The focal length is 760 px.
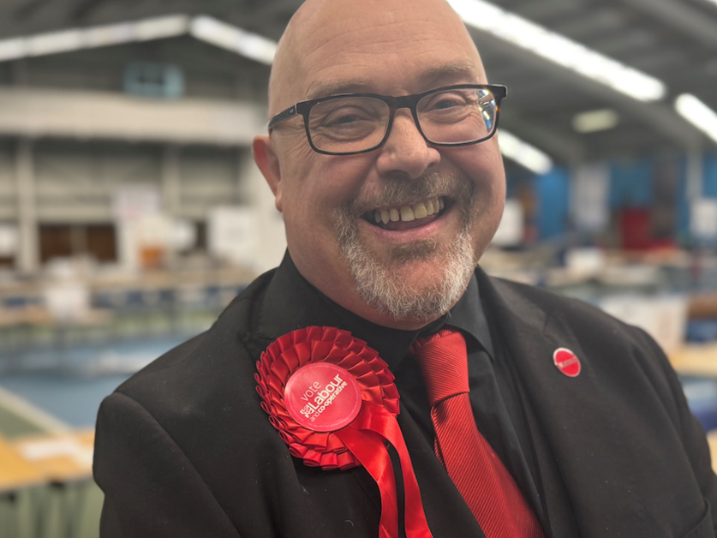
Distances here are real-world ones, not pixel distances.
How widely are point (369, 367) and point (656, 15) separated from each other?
15.8 meters

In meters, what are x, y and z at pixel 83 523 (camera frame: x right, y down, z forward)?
(-1.62, 1.50, 4.42)

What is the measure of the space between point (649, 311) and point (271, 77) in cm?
440

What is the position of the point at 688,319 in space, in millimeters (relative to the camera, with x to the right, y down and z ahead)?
(3247, 496, 7587)

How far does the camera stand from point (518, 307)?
1219 millimetres

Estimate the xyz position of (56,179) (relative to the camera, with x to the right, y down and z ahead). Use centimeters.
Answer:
(-809, -240, 2032)

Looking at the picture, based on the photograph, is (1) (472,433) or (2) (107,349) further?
(2) (107,349)

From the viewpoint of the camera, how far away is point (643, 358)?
4.00ft

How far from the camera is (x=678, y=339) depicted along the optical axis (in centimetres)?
545

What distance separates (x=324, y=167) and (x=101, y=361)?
388 inches

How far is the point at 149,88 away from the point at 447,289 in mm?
20486

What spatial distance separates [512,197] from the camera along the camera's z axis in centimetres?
3051

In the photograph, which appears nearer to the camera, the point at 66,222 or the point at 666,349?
the point at 666,349

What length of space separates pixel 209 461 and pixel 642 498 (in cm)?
59

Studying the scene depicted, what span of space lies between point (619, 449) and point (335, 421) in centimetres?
44

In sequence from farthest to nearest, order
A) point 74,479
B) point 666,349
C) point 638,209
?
point 638,209 → point 666,349 → point 74,479

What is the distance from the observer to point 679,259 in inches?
706

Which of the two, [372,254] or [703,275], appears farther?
[703,275]

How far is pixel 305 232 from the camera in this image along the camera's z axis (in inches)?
38.3

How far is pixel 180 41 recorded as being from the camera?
850 inches

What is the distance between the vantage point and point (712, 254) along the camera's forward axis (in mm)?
17425

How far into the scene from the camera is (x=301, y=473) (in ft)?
2.92

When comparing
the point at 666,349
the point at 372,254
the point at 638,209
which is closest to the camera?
the point at 372,254
